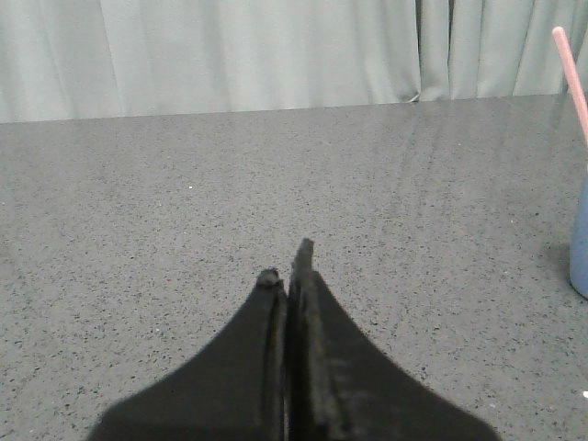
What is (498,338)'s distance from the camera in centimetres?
34.1

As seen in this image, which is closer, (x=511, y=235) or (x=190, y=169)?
(x=511, y=235)

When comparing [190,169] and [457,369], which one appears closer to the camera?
[457,369]

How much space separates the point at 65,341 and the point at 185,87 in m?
0.520

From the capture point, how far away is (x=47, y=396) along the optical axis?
30.8 centimetres

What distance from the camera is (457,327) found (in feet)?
1.154

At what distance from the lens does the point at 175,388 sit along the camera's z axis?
0.211 feet

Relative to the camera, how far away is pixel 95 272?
0.422 meters

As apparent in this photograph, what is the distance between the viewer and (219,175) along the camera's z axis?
589 mm

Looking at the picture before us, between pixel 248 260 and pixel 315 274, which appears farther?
pixel 248 260

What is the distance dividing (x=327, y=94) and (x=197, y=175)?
32.6 cm

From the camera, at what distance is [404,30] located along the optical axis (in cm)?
75.5

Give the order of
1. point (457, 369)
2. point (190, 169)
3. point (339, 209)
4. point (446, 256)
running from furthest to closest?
point (190, 169) → point (339, 209) → point (446, 256) → point (457, 369)

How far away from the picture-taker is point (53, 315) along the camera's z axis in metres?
0.375

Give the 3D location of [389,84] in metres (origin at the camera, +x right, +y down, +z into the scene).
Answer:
(0.170, -0.207, 0.814)

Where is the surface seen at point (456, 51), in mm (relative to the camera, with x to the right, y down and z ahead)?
(281, -258, 790)

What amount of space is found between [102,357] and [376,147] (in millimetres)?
455

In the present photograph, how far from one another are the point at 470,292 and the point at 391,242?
3.62 inches

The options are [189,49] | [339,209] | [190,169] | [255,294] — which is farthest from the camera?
[189,49]

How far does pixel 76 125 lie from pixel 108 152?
0.150 meters

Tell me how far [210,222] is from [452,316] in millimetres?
262

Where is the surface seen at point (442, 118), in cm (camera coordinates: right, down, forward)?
(24.3, -13.4, 74.7)

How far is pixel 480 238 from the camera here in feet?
1.486
